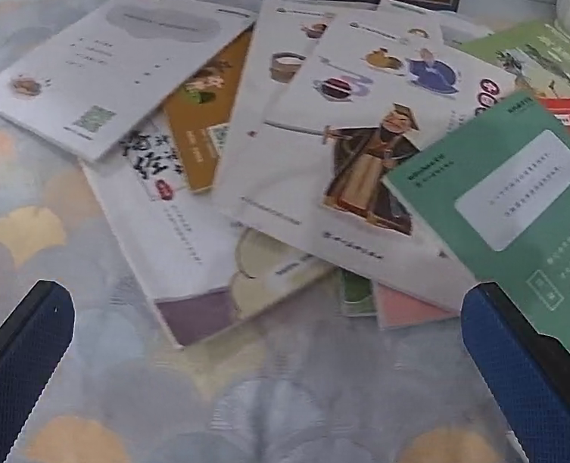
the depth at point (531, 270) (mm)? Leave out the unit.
248
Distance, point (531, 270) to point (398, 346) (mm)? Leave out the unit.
90
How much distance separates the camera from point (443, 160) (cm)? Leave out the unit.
28.4
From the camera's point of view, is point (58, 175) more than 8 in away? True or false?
true
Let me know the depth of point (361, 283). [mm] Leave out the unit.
266
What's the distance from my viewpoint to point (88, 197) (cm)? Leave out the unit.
29.0
